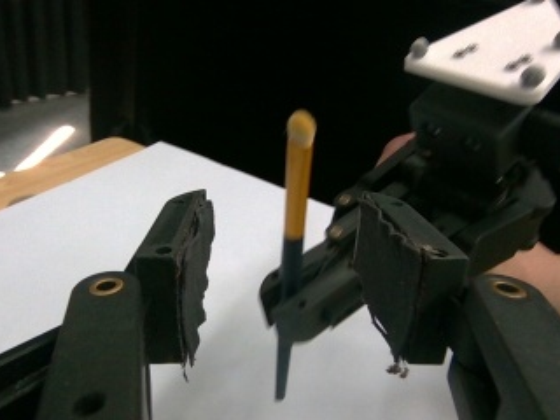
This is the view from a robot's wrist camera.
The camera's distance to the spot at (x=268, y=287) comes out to 0.159 m.
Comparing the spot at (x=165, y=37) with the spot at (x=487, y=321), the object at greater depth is the spot at (x=165, y=37).
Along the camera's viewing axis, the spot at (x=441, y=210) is 0.181 m out.
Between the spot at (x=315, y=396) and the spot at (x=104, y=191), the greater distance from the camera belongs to the spot at (x=104, y=191).
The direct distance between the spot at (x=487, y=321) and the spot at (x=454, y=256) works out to 0.013 m.
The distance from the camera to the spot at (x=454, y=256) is 0.074 m.
